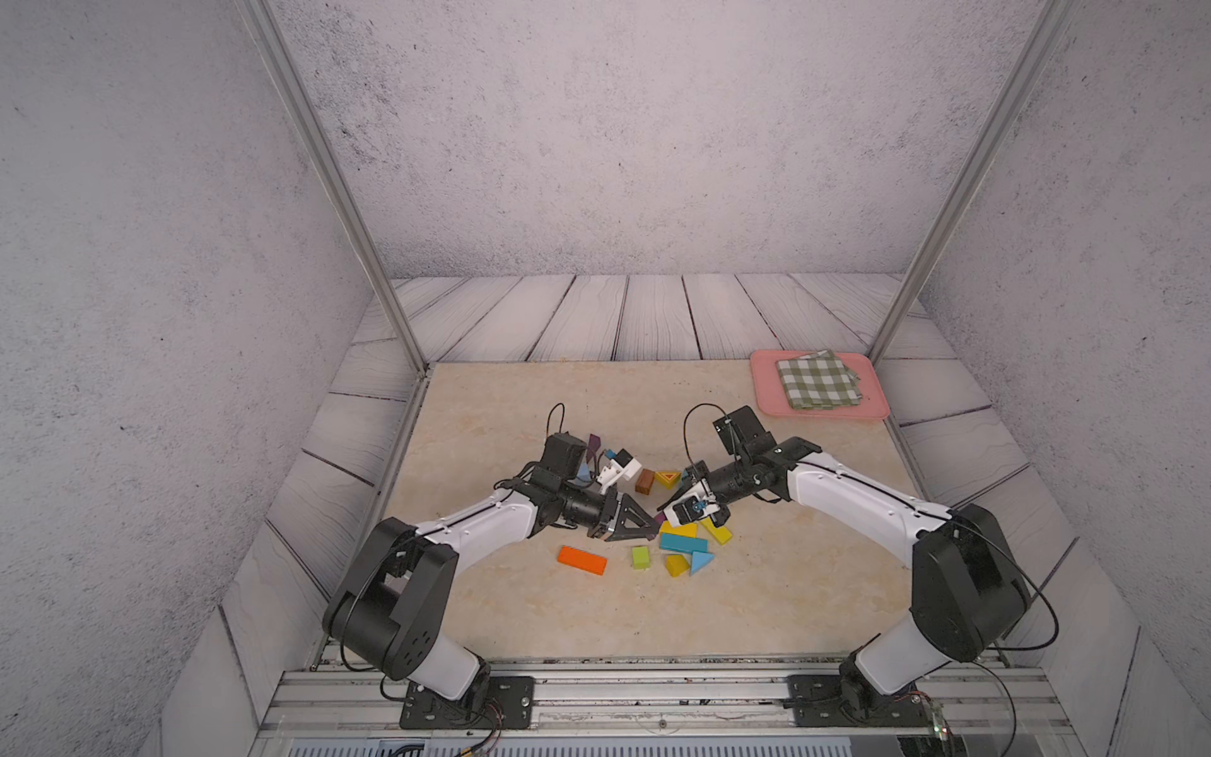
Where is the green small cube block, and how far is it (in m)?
(641, 556), 0.880 m
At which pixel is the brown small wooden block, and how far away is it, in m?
(644, 483), 0.995 m
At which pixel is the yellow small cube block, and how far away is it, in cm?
(677, 565), 87.4 cm
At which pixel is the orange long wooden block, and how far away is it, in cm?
(568, 556), 91.5 cm
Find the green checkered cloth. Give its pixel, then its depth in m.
(816, 380), 1.180 m
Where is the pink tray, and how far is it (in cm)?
(767, 380), 119.9 cm
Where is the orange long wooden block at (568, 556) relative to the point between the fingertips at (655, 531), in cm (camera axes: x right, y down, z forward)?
-15.7, 8.8, 14.3
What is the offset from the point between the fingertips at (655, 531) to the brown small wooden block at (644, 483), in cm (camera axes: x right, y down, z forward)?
-0.6, -3.8, 22.3
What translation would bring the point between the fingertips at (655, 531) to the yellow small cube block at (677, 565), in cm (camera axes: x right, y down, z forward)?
4.7, 9.1, 10.1
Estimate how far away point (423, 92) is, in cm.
80.5
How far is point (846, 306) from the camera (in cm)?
114.6
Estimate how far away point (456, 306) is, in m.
1.14
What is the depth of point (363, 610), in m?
0.45
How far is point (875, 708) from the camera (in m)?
0.65
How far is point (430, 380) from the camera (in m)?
1.23
